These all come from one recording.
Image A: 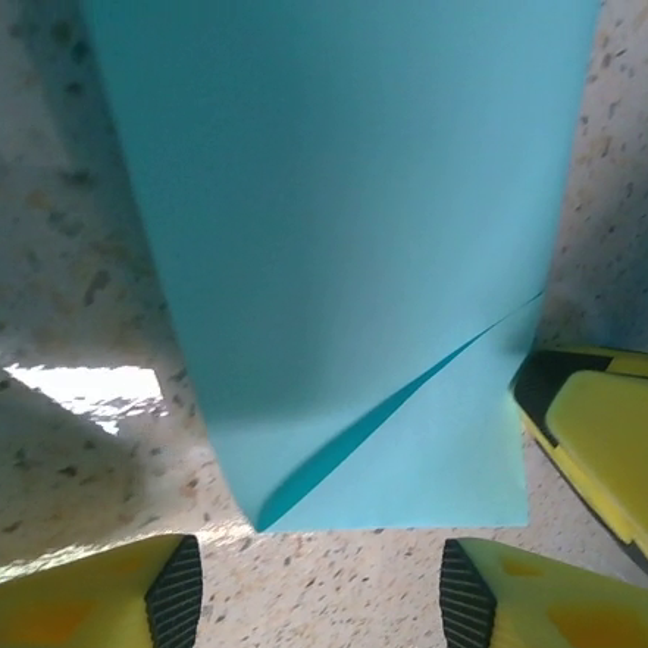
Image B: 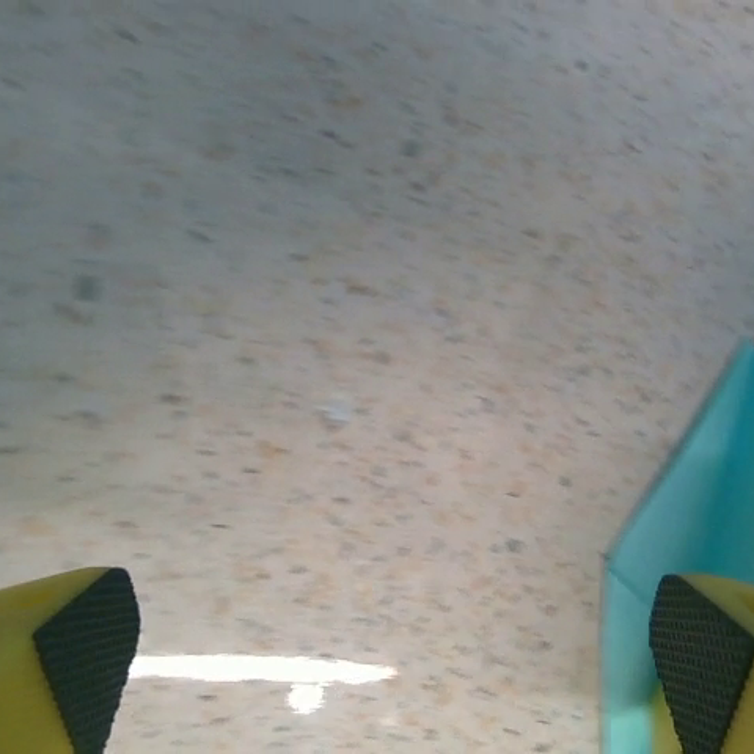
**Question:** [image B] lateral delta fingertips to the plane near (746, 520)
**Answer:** 124 mm right

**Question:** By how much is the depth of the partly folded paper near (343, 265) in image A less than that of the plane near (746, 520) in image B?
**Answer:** 114 mm

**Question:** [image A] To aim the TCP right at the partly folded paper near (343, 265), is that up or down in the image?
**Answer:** Up

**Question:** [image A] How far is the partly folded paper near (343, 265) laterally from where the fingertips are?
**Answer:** 3 mm right

